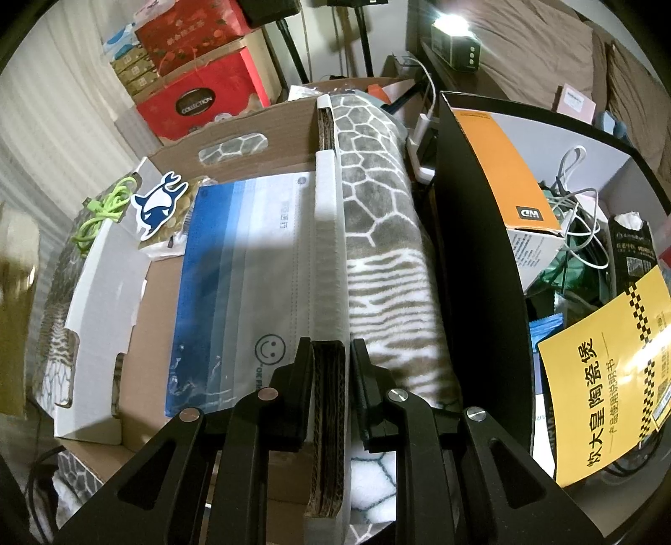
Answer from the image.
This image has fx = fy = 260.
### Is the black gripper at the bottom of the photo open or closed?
Open, with its jaws apart

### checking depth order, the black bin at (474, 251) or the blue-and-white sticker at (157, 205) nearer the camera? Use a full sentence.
Of the two, the black bin at (474, 251) and the blue-and-white sticker at (157, 205), the one nearest the camera is the black bin.

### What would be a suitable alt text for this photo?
A black gripper reaches toward two open boxes of packaged items and cables resting on a patterned blanket.

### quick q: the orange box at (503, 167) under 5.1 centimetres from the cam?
Nope

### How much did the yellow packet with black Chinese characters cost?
The photo can't tell us what the yellow packet cost.

